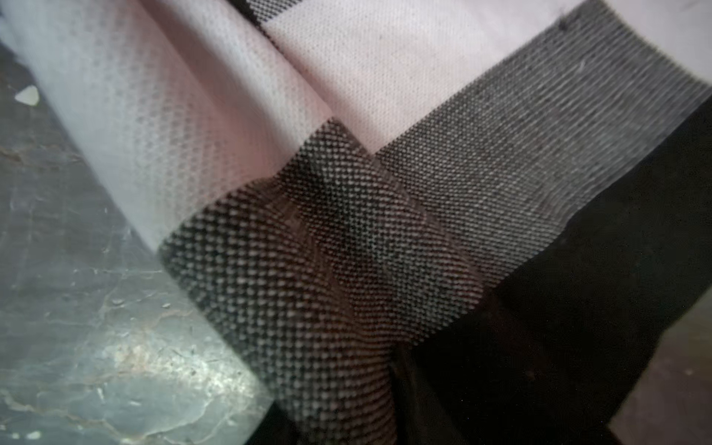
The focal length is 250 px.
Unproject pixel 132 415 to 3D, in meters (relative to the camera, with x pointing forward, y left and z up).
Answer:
(0.100, 0.089, -0.073)

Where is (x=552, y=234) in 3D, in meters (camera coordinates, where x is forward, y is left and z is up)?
(0.098, -0.079, -0.005)

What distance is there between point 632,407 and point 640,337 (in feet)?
0.087

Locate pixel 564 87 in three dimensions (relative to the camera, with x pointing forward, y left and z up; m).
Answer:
(0.099, -0.084, 0.049)

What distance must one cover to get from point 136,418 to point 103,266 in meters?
0.059

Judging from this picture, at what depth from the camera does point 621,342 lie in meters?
0.101

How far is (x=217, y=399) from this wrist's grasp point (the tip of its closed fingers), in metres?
0.061

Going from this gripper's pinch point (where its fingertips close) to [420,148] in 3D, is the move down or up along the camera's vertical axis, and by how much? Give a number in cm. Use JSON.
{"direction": "up", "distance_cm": 7.7}

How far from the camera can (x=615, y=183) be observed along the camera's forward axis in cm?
9.8

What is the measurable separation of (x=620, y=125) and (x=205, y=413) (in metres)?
0.198

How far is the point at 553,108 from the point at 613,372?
10.2cm

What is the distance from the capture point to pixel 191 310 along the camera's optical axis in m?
0.107

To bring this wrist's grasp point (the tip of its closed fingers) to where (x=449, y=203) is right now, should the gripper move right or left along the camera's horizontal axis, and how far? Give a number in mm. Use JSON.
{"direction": "right", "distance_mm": 38}

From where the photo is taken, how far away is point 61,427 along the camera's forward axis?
0.318 feet

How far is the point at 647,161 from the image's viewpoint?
9.7 cm

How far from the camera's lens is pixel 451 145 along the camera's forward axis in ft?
0.325

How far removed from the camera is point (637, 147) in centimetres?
9.6

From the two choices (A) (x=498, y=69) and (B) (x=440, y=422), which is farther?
(A) (x=498, y=69)

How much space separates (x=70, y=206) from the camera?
0.107 meters

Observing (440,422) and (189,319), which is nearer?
(440,422)

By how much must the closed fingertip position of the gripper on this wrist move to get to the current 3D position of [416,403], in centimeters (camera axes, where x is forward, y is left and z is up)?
(-2.9, -1.7, 0.5)

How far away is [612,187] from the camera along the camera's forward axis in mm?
98

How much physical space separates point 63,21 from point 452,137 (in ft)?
0.402

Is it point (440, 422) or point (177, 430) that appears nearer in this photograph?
point (440, 422)
